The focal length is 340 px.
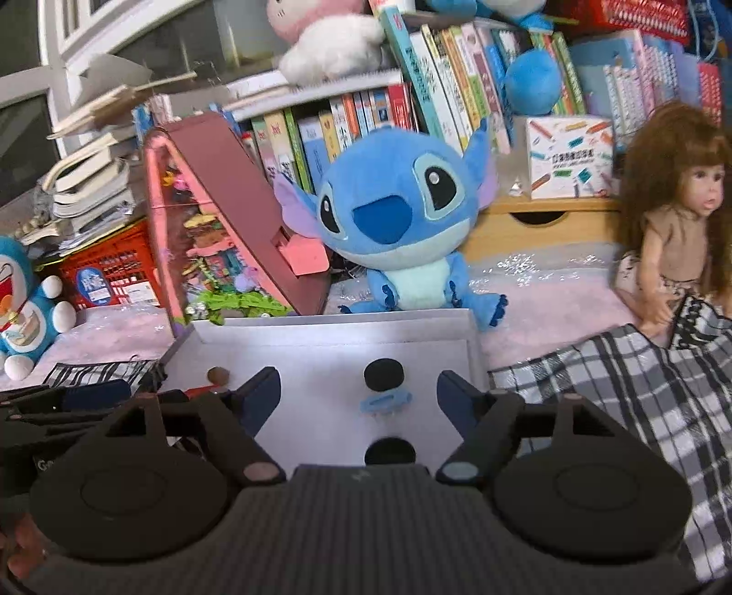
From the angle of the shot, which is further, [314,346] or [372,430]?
[314,346]

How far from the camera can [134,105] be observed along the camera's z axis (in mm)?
354

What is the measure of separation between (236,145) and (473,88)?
0.285 m

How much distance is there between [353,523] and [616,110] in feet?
1.513

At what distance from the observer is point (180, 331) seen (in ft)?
1.195

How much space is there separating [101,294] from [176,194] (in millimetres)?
347

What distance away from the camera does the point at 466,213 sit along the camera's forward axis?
267 millimetres

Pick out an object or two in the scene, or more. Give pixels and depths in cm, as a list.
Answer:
- blue clip [383,403]: 24.8 cm

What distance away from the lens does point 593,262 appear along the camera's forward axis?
0.337 meters

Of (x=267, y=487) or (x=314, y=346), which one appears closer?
(x=267, y=487)

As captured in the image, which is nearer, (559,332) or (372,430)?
(372,430)

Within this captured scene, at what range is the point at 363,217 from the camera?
262 mm

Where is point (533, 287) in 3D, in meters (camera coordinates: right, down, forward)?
(0.189, -0.004, 0.341)

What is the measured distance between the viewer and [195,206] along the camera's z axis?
0.311m

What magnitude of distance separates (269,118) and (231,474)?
397 mm

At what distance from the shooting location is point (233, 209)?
29.2 cm

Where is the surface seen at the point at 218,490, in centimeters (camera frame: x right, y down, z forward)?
(-2.5, 3.5, 4.8)

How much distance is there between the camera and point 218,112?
0.313m
